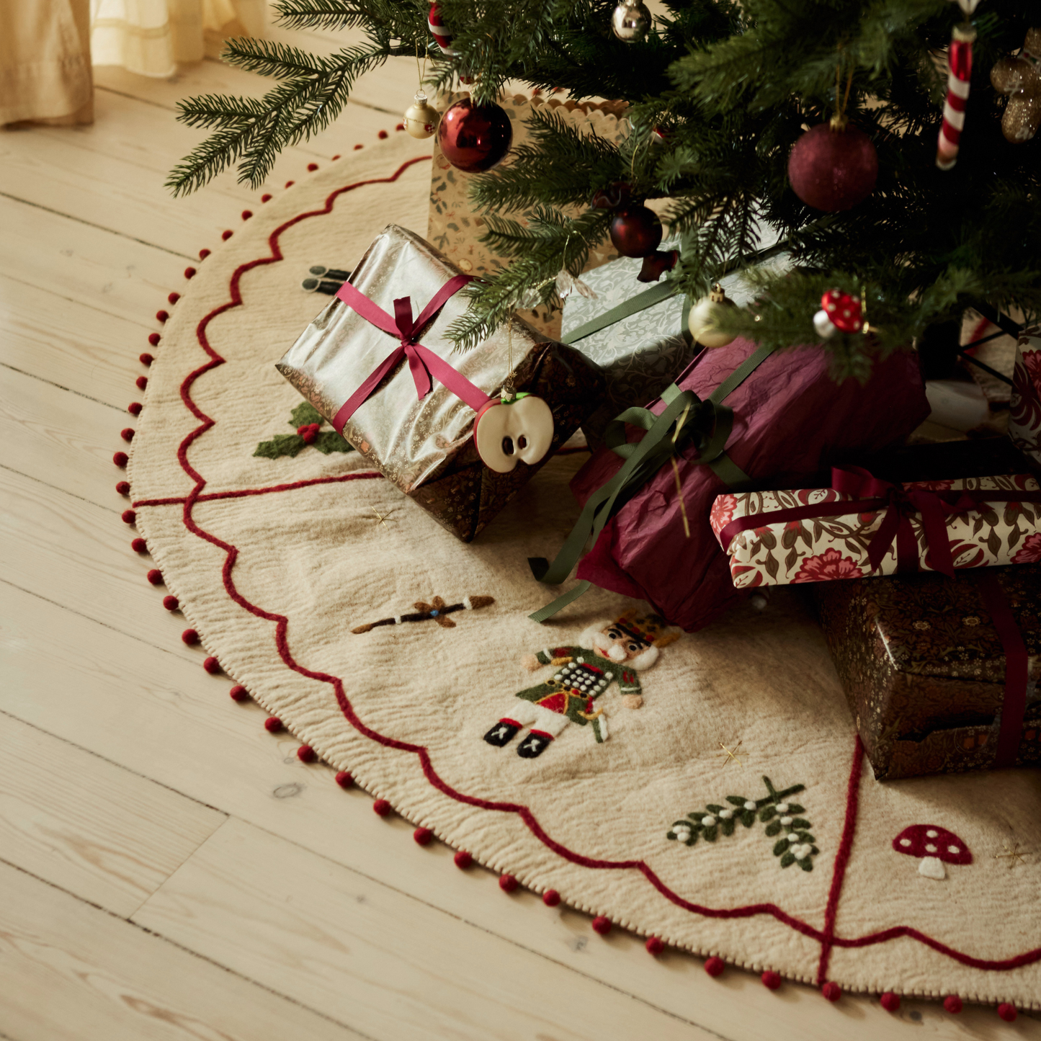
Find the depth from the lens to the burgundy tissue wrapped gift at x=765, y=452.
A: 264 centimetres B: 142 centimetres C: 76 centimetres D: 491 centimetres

B

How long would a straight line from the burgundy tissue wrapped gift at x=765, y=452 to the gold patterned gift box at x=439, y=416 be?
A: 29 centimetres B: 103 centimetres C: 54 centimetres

A

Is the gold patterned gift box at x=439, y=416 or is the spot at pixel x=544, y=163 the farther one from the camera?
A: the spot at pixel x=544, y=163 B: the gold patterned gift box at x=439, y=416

B

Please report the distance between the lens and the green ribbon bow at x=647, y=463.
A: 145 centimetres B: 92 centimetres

A

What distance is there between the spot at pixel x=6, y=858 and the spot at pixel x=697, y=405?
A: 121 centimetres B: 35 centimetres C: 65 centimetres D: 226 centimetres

C

